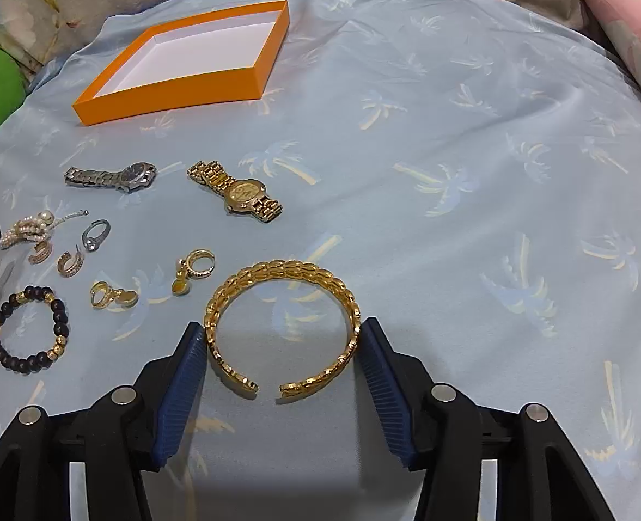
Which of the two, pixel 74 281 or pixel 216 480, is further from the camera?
pixel 74 281

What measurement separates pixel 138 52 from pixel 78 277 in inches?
14.01

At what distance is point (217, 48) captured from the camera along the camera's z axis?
343 mm

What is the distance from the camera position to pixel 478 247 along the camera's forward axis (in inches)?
5.90

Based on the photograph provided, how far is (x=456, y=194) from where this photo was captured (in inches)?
6.77

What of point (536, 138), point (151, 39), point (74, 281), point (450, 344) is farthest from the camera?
point (151, 39)

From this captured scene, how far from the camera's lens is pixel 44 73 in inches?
16.55

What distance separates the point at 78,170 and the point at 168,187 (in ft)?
0.310

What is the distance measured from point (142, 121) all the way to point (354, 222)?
0.741 feet

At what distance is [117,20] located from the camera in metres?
0.372

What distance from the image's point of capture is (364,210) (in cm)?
16.8

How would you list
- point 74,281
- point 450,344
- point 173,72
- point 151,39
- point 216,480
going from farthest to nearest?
point 151,39, point 173,72, point 74,281, point 450,344, point 216,480

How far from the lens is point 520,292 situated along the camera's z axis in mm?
133

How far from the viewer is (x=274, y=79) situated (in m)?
0.270

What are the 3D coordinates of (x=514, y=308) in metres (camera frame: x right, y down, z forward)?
(0.085, 0.021, 0.129)

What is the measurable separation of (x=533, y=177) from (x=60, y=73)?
69.9 cm

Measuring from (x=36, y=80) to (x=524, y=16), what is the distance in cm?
91.6

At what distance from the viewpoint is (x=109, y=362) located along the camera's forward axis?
123 millimetres

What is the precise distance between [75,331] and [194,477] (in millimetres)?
94

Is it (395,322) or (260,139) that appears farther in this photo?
(260,139)

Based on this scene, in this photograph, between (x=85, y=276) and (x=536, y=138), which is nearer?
(x=85, y=276)

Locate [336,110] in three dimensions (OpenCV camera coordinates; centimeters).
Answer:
(1.4, -11.1, 23.3)

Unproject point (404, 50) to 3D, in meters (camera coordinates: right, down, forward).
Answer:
(0.096, -0.220, 0.302)
